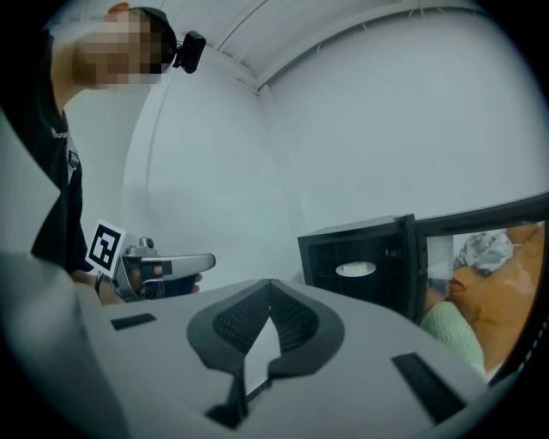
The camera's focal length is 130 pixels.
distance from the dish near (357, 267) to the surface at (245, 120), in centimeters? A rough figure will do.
123
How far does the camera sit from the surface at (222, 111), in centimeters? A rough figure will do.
74
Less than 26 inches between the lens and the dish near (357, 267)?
Yep
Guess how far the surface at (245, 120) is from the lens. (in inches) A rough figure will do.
36
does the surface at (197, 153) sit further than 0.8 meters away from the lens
Nope
